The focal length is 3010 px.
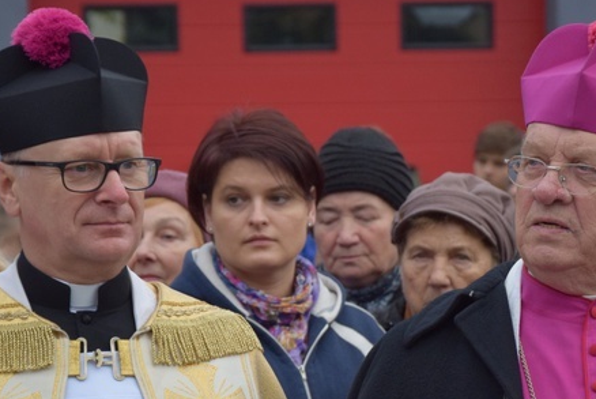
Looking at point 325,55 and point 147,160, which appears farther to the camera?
point 325,55

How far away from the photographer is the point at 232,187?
8677mm

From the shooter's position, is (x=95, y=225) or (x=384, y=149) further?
(x=384, y=149)

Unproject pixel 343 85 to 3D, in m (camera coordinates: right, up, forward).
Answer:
(0.33, 0.81, 21.46)

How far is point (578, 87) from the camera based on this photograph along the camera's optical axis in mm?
6370

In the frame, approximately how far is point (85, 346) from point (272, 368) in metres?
1.43

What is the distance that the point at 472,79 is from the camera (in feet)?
71.0

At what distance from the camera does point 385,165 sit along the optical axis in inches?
434

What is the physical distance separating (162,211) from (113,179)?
4.55 meters

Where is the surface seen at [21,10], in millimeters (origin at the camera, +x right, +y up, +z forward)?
(-1886, 1288, 20551)

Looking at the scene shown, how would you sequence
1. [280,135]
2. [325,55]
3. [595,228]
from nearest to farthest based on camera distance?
[595,228], [280,135], [325,55]

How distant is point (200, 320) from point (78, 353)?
0.49 metres

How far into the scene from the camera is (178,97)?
21.3 metres

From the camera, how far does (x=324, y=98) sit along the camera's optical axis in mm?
21385

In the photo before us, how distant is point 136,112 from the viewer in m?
7.05

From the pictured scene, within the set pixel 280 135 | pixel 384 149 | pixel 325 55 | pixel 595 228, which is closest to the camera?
pixel 595 228

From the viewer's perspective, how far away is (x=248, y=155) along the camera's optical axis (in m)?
8.67

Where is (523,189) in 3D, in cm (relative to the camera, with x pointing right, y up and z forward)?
(48, 2, 646)

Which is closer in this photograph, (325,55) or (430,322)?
(430,322)

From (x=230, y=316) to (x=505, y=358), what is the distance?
1.12m

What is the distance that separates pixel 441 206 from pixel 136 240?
8.15 feet

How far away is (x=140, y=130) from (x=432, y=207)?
2327mm

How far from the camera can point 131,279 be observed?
716cm
